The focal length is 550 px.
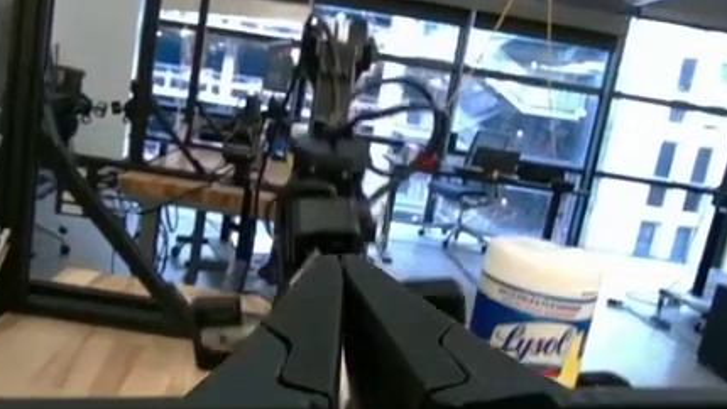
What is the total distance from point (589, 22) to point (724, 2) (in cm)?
105.7

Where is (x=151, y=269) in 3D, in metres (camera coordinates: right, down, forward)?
(-0.258, 0.079, 0.648)

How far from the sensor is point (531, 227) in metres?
4.634

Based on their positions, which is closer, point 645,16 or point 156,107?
point 156,107

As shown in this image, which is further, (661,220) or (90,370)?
(661,220)

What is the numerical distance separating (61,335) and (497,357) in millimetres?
666

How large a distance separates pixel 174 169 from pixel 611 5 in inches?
166.14

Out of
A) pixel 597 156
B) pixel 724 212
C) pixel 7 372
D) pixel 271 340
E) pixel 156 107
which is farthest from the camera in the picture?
pixel 597 156

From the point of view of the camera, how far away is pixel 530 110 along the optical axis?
4.844 meters

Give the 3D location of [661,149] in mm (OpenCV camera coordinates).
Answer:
(2501, -469, 4952)

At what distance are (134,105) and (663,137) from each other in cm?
441.6

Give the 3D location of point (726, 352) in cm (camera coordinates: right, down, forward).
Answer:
(187.5, 76.9, 311.6)

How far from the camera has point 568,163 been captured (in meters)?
4.926

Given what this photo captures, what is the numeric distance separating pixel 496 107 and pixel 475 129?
9.77 inches

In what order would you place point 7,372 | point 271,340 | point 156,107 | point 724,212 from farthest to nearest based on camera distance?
1. point 724,212
2. point 156,107
3. point 7,372
4. point 271,340

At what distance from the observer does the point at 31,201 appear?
0.623 m

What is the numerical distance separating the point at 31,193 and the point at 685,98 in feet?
17.479

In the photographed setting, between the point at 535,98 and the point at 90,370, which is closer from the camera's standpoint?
the point at 90,370

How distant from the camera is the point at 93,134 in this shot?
2.193 metres

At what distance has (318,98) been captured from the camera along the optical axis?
16.91 inches

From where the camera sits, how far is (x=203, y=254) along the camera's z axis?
293.7 centimetres

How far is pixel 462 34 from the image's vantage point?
4.688 m

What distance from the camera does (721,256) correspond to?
4.089 metres
